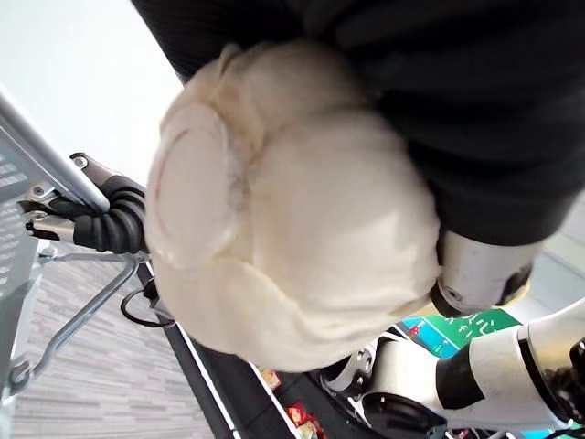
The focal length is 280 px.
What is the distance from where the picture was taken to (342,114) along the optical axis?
0.068 metres

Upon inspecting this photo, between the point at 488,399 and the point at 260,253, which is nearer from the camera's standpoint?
the point at 260,253

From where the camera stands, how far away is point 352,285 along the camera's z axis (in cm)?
8.9

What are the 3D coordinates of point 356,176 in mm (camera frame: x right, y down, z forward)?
(15, -13, 72)

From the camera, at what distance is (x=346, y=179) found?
2.93 inches

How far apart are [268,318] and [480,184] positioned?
0.061 m

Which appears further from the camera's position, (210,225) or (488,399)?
(488,399)

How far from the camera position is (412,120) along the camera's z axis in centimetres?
6.4

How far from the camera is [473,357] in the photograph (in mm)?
247

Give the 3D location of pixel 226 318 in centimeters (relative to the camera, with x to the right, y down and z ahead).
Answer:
(-2.0, 2.5, 7.4)

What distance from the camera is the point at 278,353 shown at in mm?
96

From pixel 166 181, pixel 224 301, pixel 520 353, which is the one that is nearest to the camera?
pixel 224 301

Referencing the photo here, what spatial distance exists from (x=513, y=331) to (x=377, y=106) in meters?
0.268

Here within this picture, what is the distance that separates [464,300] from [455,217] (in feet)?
0.178

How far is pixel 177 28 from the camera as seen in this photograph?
3.11 inches

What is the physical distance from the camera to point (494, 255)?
0.271 feet

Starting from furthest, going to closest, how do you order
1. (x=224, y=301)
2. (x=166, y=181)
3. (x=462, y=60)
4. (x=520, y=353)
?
(x=520, y=353) → (x=166, y=181) → (x=224, y=301) → (x=462, y=60)

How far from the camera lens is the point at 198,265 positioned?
73 millimetres

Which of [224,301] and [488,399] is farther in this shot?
[488,399]

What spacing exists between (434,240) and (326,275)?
3.6cm

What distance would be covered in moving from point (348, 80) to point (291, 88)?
14 millimetres

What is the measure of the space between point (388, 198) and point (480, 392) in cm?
25.4

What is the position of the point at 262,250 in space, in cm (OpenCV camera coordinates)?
(-0.9, 0.6, 6.8)
